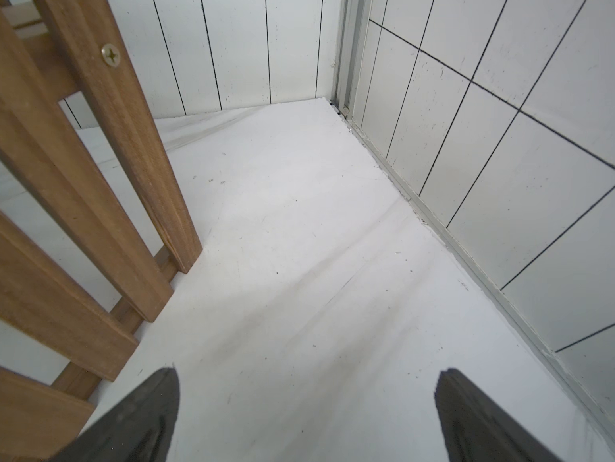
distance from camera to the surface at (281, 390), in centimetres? Roughly 16.1 centimetres
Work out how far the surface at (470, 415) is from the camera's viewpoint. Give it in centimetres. Roughly 7.6 centimetres
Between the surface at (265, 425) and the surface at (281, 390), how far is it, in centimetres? Roughly 1.8 centimetres
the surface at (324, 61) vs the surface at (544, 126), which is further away The surface at (324, 61)
